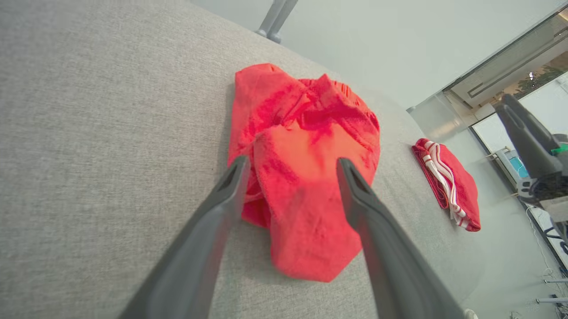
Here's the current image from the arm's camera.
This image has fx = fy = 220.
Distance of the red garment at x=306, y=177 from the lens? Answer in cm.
Its depth is about 13.2 centimeters.
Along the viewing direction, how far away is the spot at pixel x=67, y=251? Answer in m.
I'd estimate 0.105 meters.
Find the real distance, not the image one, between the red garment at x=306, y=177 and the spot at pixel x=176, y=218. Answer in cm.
Just about 9.0 centimeters.
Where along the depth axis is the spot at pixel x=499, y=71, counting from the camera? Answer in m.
The camera is 2.903 meters from the spot at pixel x=499, y=71.
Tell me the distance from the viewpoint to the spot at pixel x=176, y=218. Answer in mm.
The depth is 141 millimeters.
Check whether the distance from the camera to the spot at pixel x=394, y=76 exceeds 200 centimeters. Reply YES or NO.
NO
